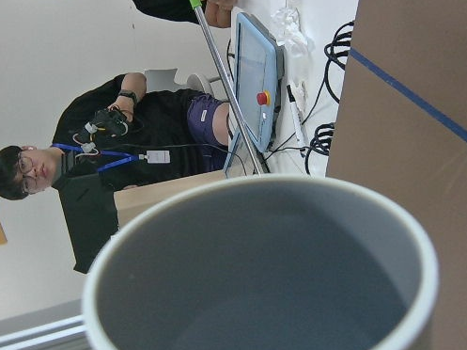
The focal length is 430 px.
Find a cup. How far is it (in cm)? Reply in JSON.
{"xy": [273, 269], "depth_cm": 13.3}
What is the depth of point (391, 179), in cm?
50.7
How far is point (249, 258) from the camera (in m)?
0.131
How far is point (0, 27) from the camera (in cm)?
209.9
